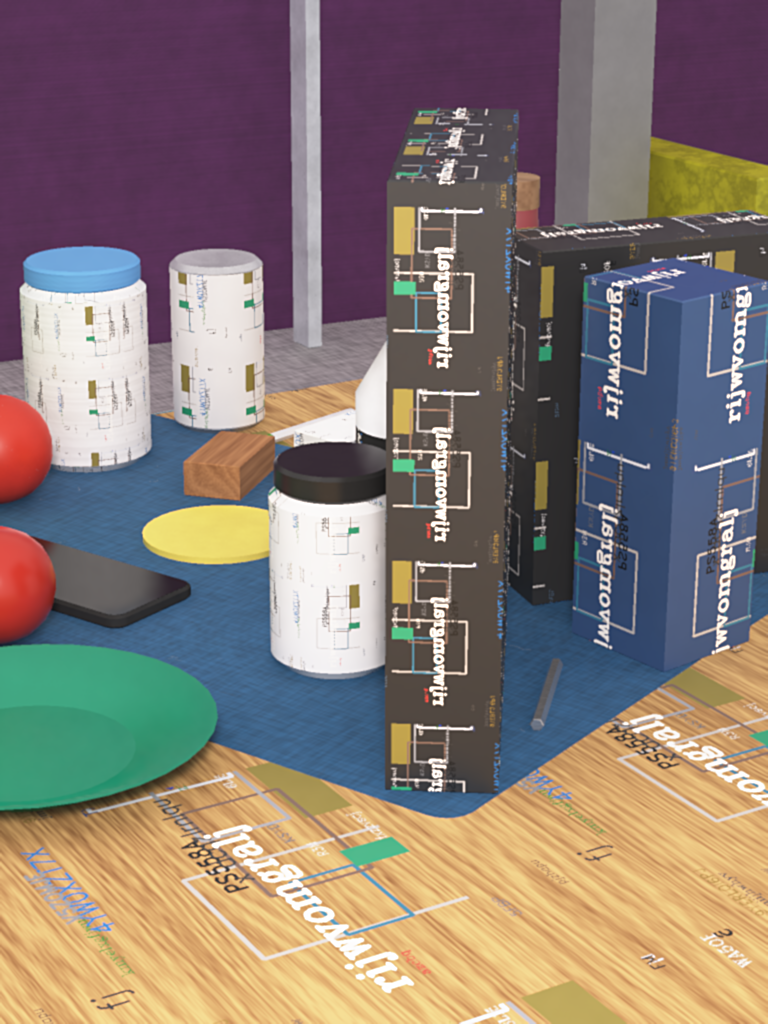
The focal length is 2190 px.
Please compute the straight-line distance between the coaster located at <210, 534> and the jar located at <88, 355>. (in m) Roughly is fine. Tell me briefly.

About 0.2 m apart.

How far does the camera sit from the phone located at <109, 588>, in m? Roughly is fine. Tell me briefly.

It's about 1.3 m away.

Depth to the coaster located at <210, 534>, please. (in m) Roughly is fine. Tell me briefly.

It's roughly 1.4 m from the lens.

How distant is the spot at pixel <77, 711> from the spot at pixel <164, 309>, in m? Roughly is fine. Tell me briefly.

It comes to 3.4 m.

